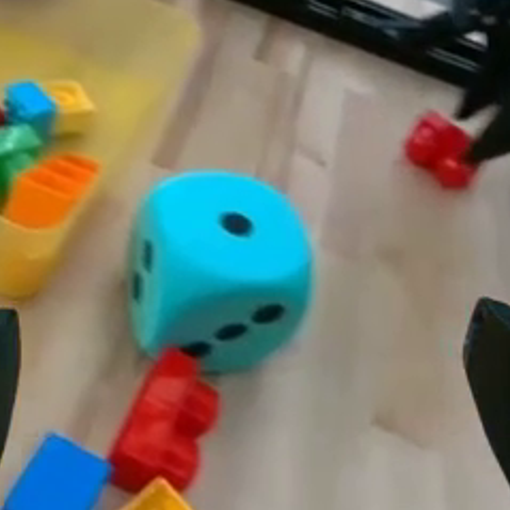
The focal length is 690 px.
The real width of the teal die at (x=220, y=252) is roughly 0.094 m.
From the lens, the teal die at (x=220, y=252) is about 0.333 m away.
